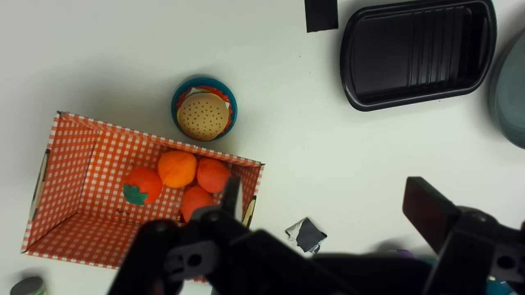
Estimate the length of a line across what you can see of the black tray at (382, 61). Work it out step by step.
Actual span ≈ 24.7 cm
Edge pixels: (339, 63), (496, 40)
Span in the image = √((496 − 339)² + (63 − 40)²) = 159 px
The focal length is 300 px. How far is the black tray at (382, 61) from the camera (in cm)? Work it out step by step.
Distance = focal length × actual span ÷ span in the image = 300 × 24.7 ÷ 159 = 46.6 cm
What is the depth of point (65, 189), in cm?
40.7
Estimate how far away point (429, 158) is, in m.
0.57
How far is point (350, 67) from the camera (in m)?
0.47
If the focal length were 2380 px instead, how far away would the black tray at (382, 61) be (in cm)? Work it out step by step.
Distance = focal length × actual span ÷ span in the image = 2380 × 24.7 ÷ 159 = 369.7 cm
